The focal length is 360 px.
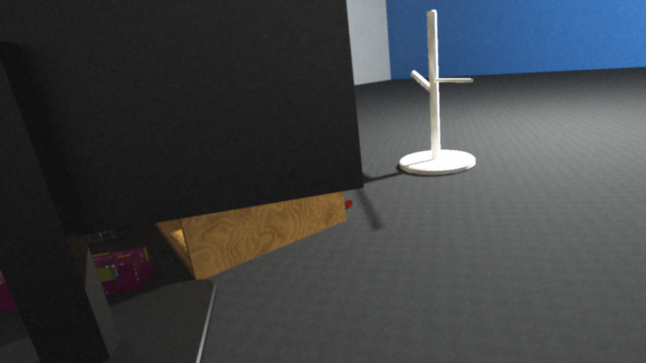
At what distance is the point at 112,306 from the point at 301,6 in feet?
1.227

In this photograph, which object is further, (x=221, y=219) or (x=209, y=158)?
(x=221, y=219)

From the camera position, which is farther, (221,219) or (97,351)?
(221,219)

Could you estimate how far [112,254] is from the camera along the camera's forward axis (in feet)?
1.553

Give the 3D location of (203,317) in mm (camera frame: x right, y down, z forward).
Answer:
(-121, 138, 369)

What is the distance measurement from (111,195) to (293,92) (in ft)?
0.593

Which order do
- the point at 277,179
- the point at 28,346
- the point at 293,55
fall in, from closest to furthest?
1. the point at 293,55
2. the point at 277,179
3. the point at 28,346

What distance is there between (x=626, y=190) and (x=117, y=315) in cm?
71.8

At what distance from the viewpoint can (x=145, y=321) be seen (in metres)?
0.374

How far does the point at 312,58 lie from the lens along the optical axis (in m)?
0.309

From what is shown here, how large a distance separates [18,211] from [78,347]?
13.0 cm

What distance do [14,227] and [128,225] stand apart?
7.9 cm

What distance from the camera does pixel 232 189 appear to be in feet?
1.081

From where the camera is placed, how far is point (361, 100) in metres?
2.396

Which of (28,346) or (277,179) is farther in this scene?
(28,346)

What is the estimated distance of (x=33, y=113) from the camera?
277 millimetres

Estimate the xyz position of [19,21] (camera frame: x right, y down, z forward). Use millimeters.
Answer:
(-225, -118, 270)

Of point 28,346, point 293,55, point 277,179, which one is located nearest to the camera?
point 293,55

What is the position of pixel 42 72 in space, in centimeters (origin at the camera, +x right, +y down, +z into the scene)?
(-21.6, -8.4, 28.1)

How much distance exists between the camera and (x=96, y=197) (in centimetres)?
31.3

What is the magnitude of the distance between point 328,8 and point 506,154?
26.18 inches

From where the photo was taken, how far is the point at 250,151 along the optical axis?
0.323m

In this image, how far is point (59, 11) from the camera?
272 millimetres
